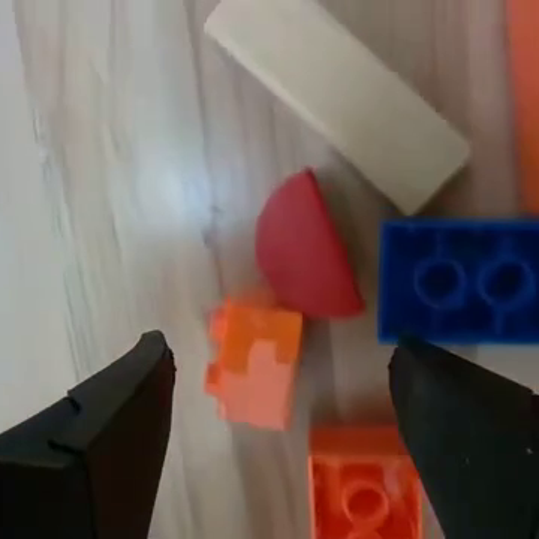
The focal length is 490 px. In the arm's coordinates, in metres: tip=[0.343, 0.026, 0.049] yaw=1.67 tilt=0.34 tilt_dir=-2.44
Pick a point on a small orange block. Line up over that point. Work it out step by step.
Small orange block: pixel (253, 372)
Spot straight below the gripper: (284, 347)
Gap right in the picture ≈ -0.008 m
Gap up in the picture ≈ -0.006 m
Picture right, in the arm's axes = (cos(yaw), sin(yaw)) = (cos(1.67), sin(1.67)) = (-0.099, 0.995)
Picture up, in the arm's axes = (-sin(yaw), cos(yaw)) = (-0.995, -0.099)
Move = gap right * picture right + gap up * picture up = -0.008 * (-0.099, 0.995) + (-0.006) * (-0.995, -0.099) = (0.007, -0.007) m
Goal = tip + move = (0.343, 0.026) + (0.007, -0.007) = (0.350, 0.019) m
Distance to move = sqrt(0.007^2 + (-0.007)^2) = 0.010 m
Lined up before the move (within 0.02 m)? 0.010 < 0.02, so yes
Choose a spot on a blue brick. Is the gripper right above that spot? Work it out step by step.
Blue brick: pixel (481, 280)
Spot straight below the gripper: (284, 347)
Gap right in the picture ≈ 0.049 m
Gap up in the picture ≈ 0.016 m
Picture right, in the arm's axes = (cos(yaw), sin(yaw)) = (cos(1.67), sin(1.67)) = (-0.099, 0.995)
Picture up, in the arm's axes = (-sin(yaw), cos(yaw)) = (-0.995, -0.099)
Move = gap right * picture right + gap up * picture up = 0.049 * (-0.099, 0.995) + 0.016 * (-0.995, -0.099) = (-0.021, 0.047) m
Goal = tip + move = (0.343, 0.026) + (-0.021, 0.047) = (0.322, 0.073) m
Distance to move = sqrt((-0.021)^2 + 0.047^2) = 0.051 m
Lined up (within 0.02 m)? 0.051 >= 0.02, so no
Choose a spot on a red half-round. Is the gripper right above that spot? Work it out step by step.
Red half-round: pixel (304, 247)
Spot straight below the gripper: (284, 347)
Gap right in the picture ≈ 0.005 m
Gap up in the picture ≈ 0.025 m
Picture right, in the arm's axes = (cos(yaw), sin(yaw)) = (cos(1.67), sin(1.67)) = (-0.099, 0.995)
Picture up, in the arm's axes = (-sin(yaw), cos(yaw)) = (-0.995, -0.099)
Move = gap right * picture right + gap up * picture up = 0.005 * (-0.099, 0.995) + 0.025 * (-0.995, -0.099) = (-0.025, 0.003) m
Goal = tip + move = (0.343, 0.026) + (-0.025, 0.003) = (0.318, 0.029) m
Distance to move = sqrt((-0.025)^2 + 0.003^2) = 0.025 m
Lined up (within 0.02 m)? 0.025 >= 0.02, so no
